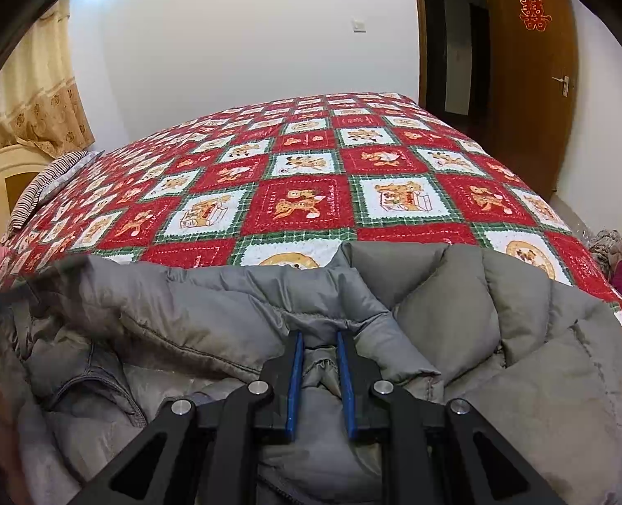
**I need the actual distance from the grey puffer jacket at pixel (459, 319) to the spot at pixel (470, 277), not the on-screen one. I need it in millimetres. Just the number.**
24

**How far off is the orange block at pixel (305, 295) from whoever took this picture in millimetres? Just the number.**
no orange block in view

